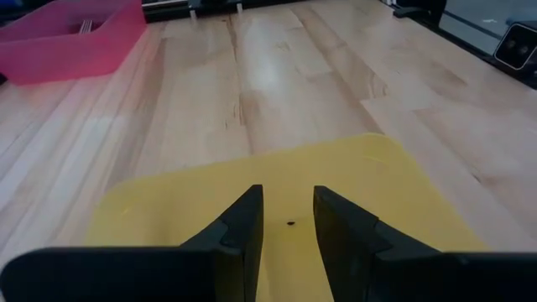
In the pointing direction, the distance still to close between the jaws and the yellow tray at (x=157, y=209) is 5.7 centimeters.
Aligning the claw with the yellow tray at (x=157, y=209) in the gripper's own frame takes 8.4 centimeters left and 3.9 centimeters down.
